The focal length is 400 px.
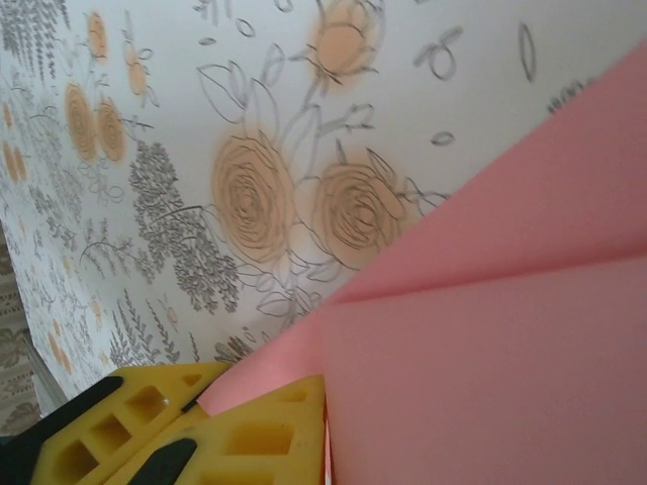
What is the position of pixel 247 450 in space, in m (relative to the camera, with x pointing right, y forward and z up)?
(-0.014, 0.071, -0.038)

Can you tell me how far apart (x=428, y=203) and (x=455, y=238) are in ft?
0.048

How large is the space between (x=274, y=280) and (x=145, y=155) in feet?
0.284

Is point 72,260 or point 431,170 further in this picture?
point 72,260

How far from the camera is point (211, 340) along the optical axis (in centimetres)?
16.2

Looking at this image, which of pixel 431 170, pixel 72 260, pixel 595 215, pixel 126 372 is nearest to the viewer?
pixel 595 215

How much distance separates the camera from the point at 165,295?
0.604ft

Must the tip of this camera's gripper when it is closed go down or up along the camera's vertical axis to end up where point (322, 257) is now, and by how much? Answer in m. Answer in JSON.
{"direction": "up", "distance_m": 0.032}

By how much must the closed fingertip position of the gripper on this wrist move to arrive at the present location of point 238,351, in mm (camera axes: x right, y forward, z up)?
(-35, 56, -6)

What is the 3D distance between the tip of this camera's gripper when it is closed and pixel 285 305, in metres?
0.035

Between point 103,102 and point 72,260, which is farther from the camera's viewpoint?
point 72,260

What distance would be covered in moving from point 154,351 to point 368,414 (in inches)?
6.98

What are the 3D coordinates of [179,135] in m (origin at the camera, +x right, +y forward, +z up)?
(-0.053, 0.141, 0.038)

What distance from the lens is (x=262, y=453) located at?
0.233ft

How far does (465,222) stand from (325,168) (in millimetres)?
42

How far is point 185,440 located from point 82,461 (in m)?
0.085

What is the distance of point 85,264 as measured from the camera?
26.6 cm

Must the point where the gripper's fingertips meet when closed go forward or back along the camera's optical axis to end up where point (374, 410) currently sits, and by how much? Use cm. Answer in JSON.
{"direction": "back", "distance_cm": 2.2}

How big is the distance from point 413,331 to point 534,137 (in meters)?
0.036

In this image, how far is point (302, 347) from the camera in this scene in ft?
0.306

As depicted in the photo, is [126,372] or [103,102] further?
[103,102]

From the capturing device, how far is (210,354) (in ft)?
0.543

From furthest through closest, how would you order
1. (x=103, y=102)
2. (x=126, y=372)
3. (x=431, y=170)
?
(x=103, y=102)
(x=126, y=372)
(x=431, y=170)

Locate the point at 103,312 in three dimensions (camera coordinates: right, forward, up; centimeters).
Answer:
(-15.0, 26.3, -4.7)

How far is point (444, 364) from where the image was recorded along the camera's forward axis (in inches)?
2.45

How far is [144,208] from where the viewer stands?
177 millimetres

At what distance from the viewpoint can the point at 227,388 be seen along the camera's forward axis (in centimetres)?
12.2
